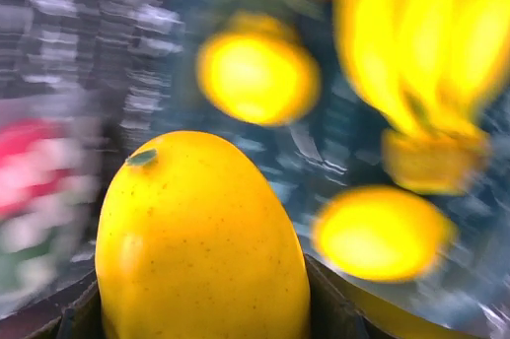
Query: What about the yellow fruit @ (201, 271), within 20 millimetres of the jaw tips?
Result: no
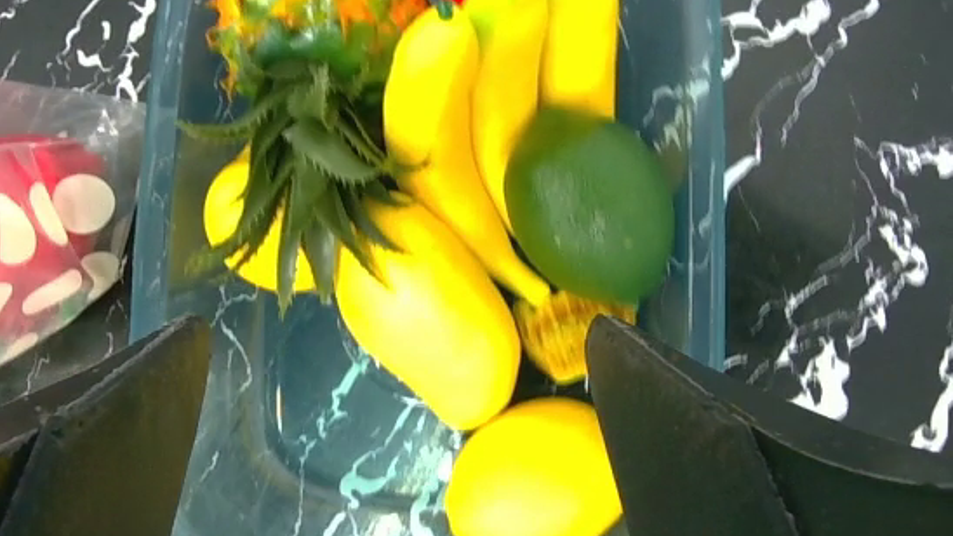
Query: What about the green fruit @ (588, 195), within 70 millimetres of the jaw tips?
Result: no
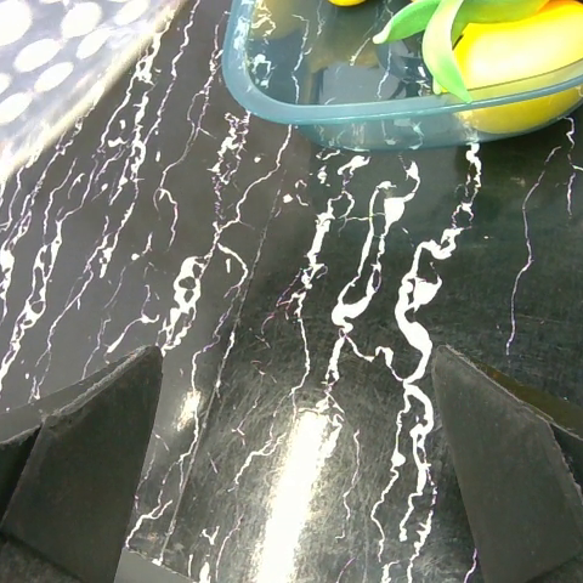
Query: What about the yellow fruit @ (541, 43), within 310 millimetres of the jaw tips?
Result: yes
